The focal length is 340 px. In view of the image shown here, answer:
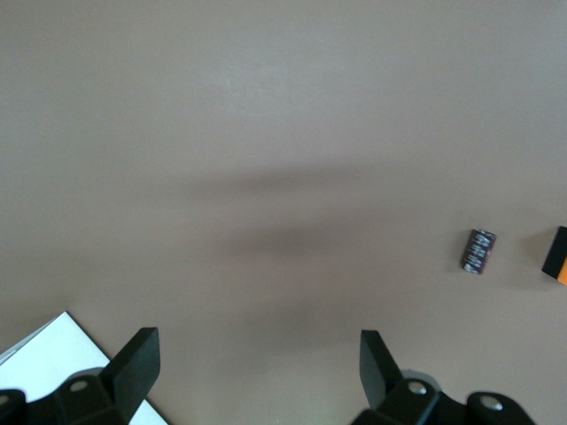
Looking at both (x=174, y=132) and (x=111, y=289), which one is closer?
(x=174, y=132)

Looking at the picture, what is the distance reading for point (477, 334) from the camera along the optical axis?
0.555 metres

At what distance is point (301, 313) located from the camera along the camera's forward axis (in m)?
0.539

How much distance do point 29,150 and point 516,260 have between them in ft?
2.389

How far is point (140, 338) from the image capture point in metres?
0.137

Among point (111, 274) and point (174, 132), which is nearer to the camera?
point (174, 132)

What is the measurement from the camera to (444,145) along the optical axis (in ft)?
1.556

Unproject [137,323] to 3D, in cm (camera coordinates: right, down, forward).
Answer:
(-23.4, 17.4, 54.0)

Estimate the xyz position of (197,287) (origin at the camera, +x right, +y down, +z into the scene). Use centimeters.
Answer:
(-13.6, 11.3, 52.5)

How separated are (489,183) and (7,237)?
70.7 centimetres

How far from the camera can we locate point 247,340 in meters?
0.550

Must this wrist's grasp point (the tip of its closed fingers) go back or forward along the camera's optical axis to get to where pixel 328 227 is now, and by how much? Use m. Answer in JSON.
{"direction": "forward", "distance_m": 0.338}

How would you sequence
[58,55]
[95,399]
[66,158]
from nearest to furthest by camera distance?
1. [95,399]
2. [58,55]
3. [66,158]

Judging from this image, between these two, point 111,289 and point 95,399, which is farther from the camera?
point 111,289

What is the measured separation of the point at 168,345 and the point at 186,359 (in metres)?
0.037

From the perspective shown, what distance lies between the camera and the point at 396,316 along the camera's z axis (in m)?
0.544

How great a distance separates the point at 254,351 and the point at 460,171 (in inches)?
16.44

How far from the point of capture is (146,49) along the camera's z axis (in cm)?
43.6

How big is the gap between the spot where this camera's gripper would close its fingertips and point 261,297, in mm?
374

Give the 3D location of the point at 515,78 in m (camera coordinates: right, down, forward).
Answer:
(0.306, -0.181, 0.453)

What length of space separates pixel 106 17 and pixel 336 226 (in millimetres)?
406

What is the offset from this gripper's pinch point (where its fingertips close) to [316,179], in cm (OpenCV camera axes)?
(5.4, -10.8, 32.0)

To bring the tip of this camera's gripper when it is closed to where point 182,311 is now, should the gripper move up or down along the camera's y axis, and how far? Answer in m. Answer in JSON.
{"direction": "down", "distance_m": 0.093}

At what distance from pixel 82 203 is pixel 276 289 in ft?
1.016

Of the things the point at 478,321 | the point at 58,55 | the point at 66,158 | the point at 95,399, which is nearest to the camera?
the point at 95,399

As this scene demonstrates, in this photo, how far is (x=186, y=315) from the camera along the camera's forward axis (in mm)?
537

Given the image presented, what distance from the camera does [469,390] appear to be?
1.914ft
